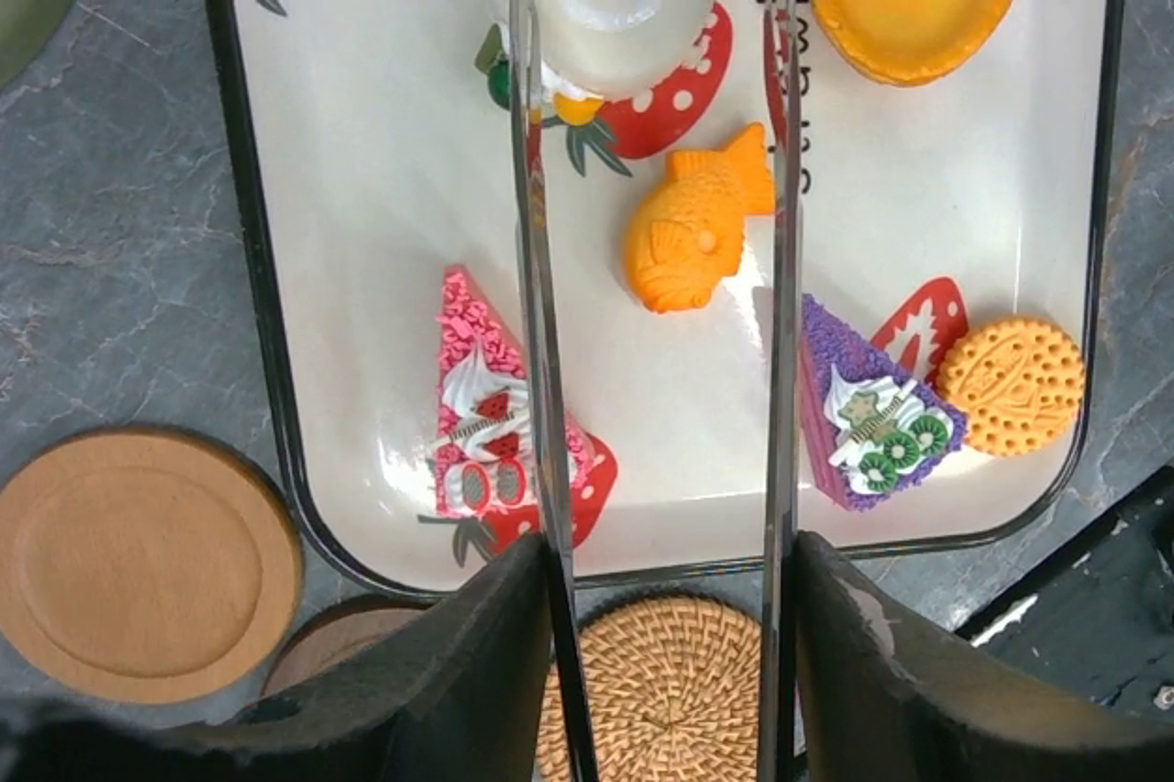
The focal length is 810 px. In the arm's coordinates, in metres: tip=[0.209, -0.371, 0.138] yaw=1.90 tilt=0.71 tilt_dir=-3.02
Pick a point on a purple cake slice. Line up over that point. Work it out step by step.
Purple cake slice: at (879, 425)
Where the gripper would land: (607, 438)
Error right in the picture ≈ 0.079 m
Error up in the picture ≈ 0.008 m
Picture right, in the arm's axes = (cos(yaw), sin(yaw)) = (cos(1.90), sin(1.90)) = (-0.323, 0.946)
Picture up, in the arm's axes = (-sin(yaw), cos(yaw)) = (-0.946, -0.323)
Move = error right · picture right + error up · picture up = 0.079 · (-0.323, 0.946) + 0.008 · (-0.946, -0.323) = (-0.033, 0.072) m
Goal = tip + move = (0.209, -0.371) + (-0.033, 0.072) = (0.176, -0.299) m
Distance to move = √((-0.033)² + 0.072²) = 0.079 m
Lined up already (within 0.02 m)? 0.079 ≥ 0.02, so no
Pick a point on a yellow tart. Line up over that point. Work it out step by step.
Yellow tart: at (907, 38)
Where the gripper would land: (607, 438)
Error right in the picture ≈ 0.086 m
Error up in the picture ≈ 0.120 m
Picture right, in the arm's axes = (cos(yaw), sin(yaw)) = (cos(1.90), sin(1.90)) = (-0.323, 0.946)
Picture up, in the arm's axes = (-sin(yaw), cos(yaw)) = (-0.946, -0.323)
Move = error right · picture right + error up · picture up = 0.086 · (-0.323, 0.946) + 0.120 · (-0.946, -0.323) = (-0.141, 0.043) m
Goal = tip + move = (0.209, -0.371) + (-0.141, 0.043) = (0.068, -0.328) m
Distance to move = √((-0.141)² + 0.043²) = 0.147 m
Lined up already (within 0.02 m)? 0.147 ≥ 0.02, so no
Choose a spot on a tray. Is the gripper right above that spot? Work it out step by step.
Tray: at (955, 167)
Where the gripper would land: (607, 438)
Error right in the picture ≈ 0.117 m
Error up in the picture ≈ 0.088 m
Picture right, in the arm's axes = (cos(yaw), sin(yaw)) = (cos(1.90), sin(1.90)) = (-0.323, 0.946)
Picture up, in the arm's axes = (-sin(yaw), cos(yaw)) = (-0.946, -0.323)
Move = error right · picture right + error up · picture up = 0.117 · (-0.323, 0.946) + 0.088 · (-0.946, -0.323) = (-0.121, 0.082) m
Goal = tip + move = (0.209, -0.371) + (-0.121, 0.082) = (0.088, -0.289) m
Distance to move = √((-0.121)² + 0.082²) = 0.146 m
Lined up (within 0.02 m)? 0.146 ≥ 0.02, so no
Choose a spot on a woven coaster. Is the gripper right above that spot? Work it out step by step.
Woven coaster: at (669, 650)
Where the gripper would land: (607, 438)
Error right in the picture ≈ 0.020 m
Error up in the picture ≈ -0.077 m
Picture right, in the arm's axes = (cos(yaw), sin(yaw)) = (cos(1.90), sin(1.90)) = (-0.323, 0.946)
Picture up, in the arm's axes = (-sin(yaw), cos(yaw)) = (-0.946, -0.323)
Move = error right · picture right + error up · picture up = 0.020 · (-0.323, 0.946) + (-0.077) · (-0.946, -0.323) = (0.066, 0.044) m
Goal = tip + move = (0.209, -0.371) + (0.066, 0.044) = (0.275, -0.327) m
Distance to move = √(0.066² + 0.044²) = 0.079 m
Lined up (within 0.02 m)? 0.079 ≥ 0.02, so no
